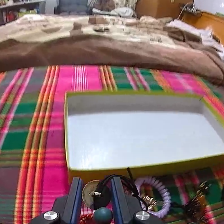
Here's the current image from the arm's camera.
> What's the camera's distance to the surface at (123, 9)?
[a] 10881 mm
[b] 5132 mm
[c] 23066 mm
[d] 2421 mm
d
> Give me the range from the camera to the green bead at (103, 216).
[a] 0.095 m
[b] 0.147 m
a
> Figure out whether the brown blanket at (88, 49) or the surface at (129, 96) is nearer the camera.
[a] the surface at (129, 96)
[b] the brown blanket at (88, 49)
a
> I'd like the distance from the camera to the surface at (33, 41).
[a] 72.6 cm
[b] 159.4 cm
a
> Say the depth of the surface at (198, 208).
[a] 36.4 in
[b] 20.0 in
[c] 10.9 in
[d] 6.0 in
d
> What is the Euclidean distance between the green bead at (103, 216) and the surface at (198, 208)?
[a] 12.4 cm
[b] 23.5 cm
a
